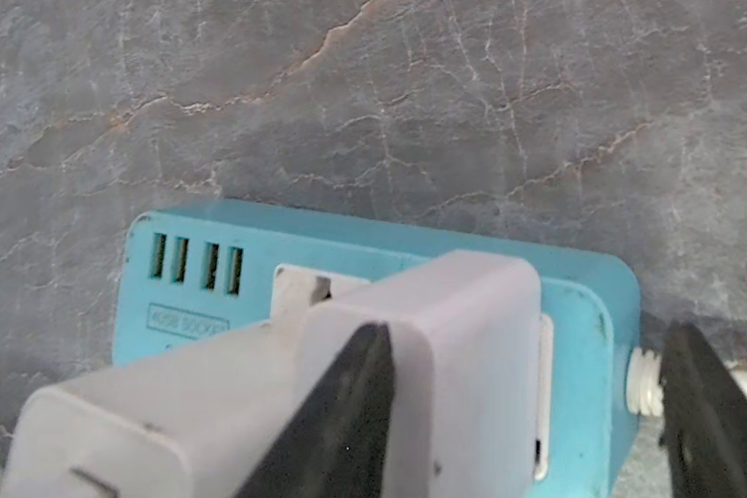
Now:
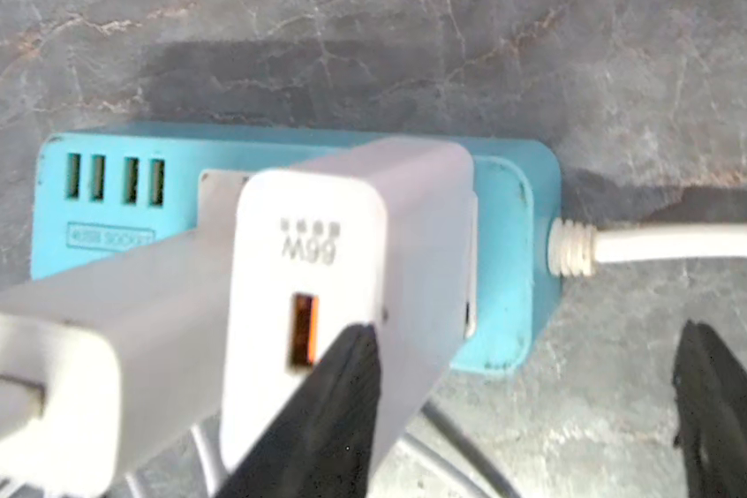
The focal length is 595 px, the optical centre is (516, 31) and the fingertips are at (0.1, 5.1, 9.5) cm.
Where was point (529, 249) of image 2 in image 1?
[607, 389]
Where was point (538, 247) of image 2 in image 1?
[616, 385]
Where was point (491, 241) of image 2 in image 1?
[566, 374]
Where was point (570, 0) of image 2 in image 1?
[638, 127]
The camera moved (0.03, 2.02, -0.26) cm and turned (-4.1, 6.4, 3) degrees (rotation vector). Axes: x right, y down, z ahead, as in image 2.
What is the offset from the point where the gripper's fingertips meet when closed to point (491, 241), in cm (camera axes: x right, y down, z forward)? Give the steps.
Match in image 1: (566, 374)
Lens distortion: small, but non-square pixels can throw off triangulation
Estimated depth ≈ 14.4 cm
Right of the camera ≈ -0.6 cm
Down from the camera ≈ 4.8 cm
From the fingertips = (right, down, depth) - fingertips = (-0.6, 4.8, 14.4) - (0.1, 5.1, 9.5) = (-0.7, -0.3, 4.9) cm
If I closed now, would that point be between the fingertips? no
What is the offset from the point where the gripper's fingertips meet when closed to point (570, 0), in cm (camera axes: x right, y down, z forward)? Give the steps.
Match in image 1: (638, 127)
Lens distortion: small, but non-square pixels can throw off triangulation
Estimated depth ≈ 17.3 cm
Right of the camera = (x - centre x) · depth / focal length = (570 - 516) · 17.3 / 595 = 1.6 cm
Down from the camera = (y - centre y) · depth / focal length = (0 - 31) · 17.3 / 595 = -0.9 cm
From the fingertips = (right, down, depth) - fingertips = (1.6, -0.9, 17.3) - (0.1, 5.1, 9.5) = (1.5, -6.0, 7.8) cm
If I closed now, would that point be between the fingertips? no
